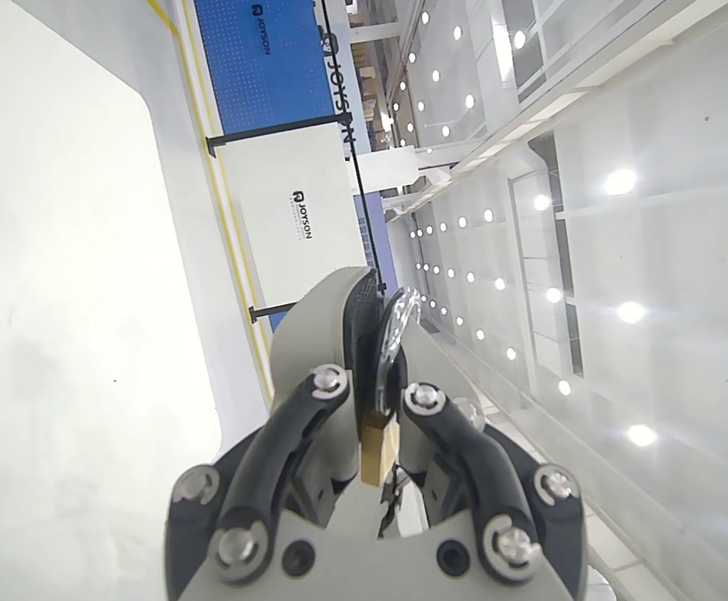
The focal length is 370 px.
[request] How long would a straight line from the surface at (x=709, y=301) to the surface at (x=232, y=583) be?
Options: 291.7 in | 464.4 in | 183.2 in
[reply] 291.7 in
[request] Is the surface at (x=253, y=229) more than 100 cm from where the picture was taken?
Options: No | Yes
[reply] Yes
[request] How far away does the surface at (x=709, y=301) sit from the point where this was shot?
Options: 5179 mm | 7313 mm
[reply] 5179 mm
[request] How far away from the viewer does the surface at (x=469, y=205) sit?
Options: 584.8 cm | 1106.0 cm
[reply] 1106.0 cm
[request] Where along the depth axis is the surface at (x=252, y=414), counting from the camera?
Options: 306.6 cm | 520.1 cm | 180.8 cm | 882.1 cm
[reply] 306.6 cm
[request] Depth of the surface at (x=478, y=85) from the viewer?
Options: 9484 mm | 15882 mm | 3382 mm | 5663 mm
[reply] 9484 mm
